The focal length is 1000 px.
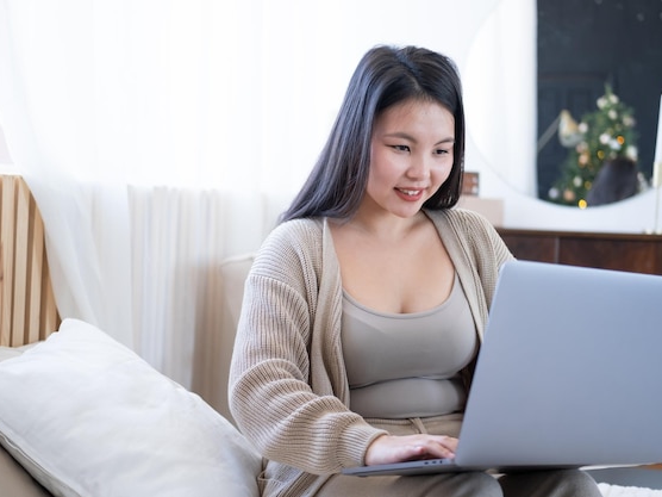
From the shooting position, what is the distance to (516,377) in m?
1.16

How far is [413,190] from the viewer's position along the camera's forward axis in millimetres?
1684

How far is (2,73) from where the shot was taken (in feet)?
5.88

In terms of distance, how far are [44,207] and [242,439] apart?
22.4 inches

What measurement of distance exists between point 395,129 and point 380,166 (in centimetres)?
7

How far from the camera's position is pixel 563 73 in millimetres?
3640

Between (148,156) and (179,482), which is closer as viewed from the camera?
(179,482)

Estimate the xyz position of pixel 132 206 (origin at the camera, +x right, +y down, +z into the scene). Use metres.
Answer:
(-0.44, -0.09, 2.24)

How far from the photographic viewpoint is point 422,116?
1.68 metres

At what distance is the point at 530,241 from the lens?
3.21 metres

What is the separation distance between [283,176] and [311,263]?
4.26ft

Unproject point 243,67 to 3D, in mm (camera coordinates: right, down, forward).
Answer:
(-238, -493, 2717)

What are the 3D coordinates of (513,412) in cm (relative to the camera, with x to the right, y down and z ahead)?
(21, 19, 117)

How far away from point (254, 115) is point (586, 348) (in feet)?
5.65

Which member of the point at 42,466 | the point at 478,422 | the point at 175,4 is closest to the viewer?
the point at 478,422

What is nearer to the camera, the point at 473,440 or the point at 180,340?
the point at 473,440

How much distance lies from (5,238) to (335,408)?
0.71 metres

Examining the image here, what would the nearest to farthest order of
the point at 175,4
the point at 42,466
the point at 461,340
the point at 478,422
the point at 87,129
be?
the point at 478,422 → the point at 42,466 → the point at 461,340 → the point at 87,129 → the point at 175,4

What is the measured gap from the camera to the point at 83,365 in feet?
5.25

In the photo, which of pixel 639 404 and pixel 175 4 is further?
pixel 175 4

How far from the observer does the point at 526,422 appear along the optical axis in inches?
46.6

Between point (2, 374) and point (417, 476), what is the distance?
2.04ft

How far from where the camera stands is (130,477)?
1.43 metres
